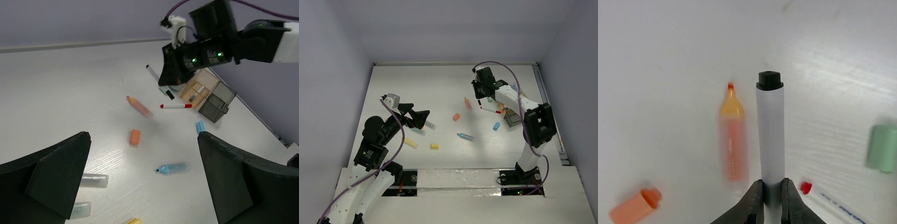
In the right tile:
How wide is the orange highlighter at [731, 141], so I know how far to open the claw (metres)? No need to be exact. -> 0.02
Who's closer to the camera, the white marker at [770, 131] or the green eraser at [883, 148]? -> white marker
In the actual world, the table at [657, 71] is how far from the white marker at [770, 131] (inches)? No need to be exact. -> 6
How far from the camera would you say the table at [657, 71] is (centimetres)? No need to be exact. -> 22
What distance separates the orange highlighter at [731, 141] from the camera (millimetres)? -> 224
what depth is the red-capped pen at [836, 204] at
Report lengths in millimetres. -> 248
